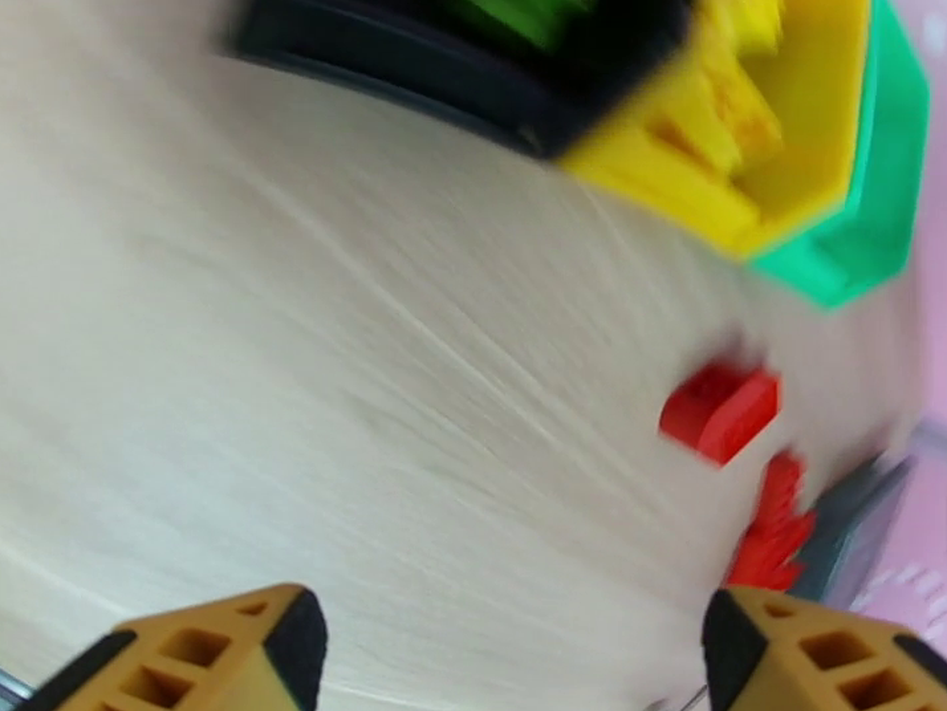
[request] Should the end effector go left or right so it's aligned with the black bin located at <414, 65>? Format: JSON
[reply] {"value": "left"}
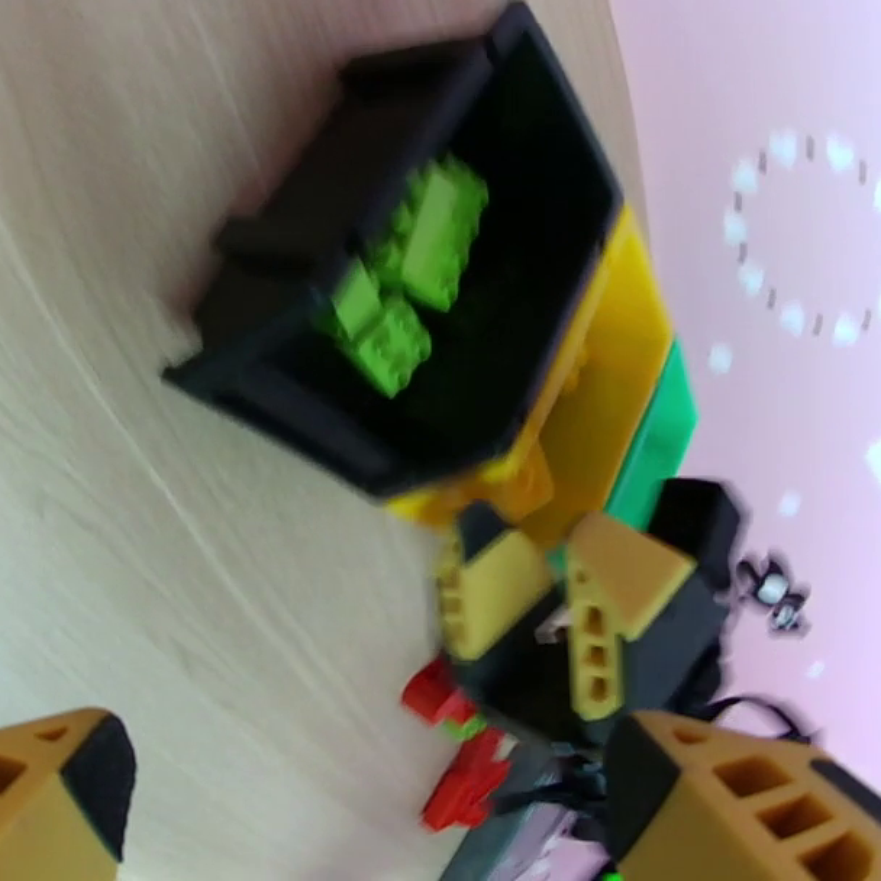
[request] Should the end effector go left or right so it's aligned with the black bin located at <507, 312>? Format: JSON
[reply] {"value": "right"}
